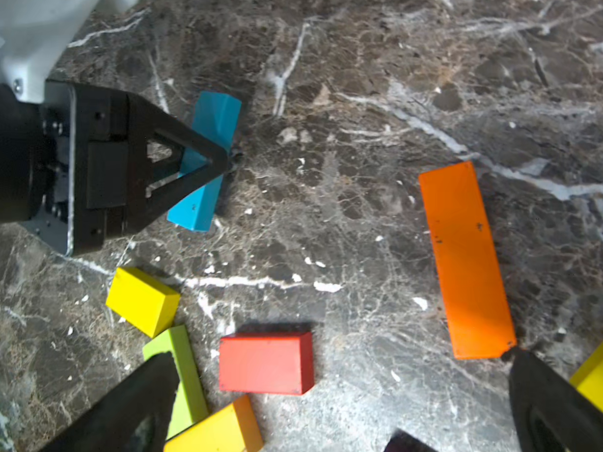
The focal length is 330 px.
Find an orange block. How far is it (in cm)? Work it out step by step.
Pixel: (460, 235)
Edge pixels: (437, 269), (496, 255)
Span in pixels = √((496 - 437)² + (269 - 255)²) = 61 px
Actual span ≈ 2.9 cm
Distance = focal length × actual span / span in pixels = 330 × 2.9 / 61 = 15.7 cm
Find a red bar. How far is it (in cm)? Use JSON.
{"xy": [264, 361], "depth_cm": 19.9}
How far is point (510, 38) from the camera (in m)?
0.19
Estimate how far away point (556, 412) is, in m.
0.07
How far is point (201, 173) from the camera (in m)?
0.21
